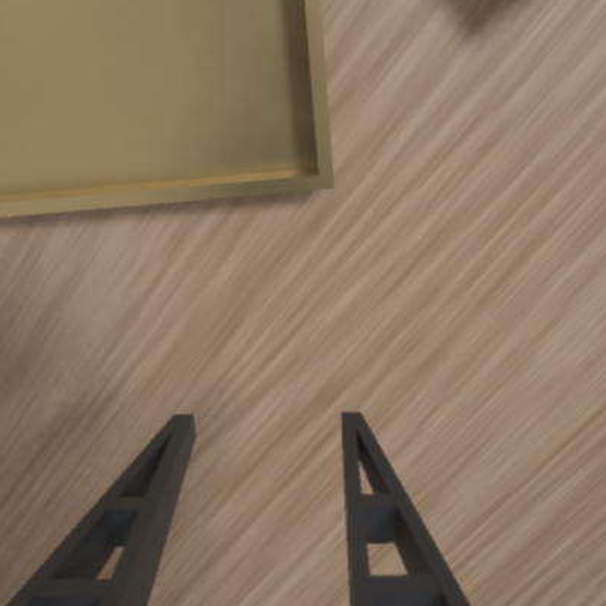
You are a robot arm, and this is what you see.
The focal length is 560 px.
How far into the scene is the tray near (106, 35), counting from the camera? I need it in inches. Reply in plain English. Looking through the camera, the tray near (106, 35) is about 5.0 inches away.
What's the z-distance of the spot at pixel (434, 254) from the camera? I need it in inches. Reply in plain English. The distance from the camera to the spot at pixel (434, 254) is 5.9 inches.
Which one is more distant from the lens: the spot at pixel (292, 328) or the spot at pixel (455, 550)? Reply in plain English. Given the spot at pixel (292, 328) and the spot at pixel (455, 550), the farther one from the lens is the spot at pixel (455, 550).
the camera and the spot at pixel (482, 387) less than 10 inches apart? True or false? true
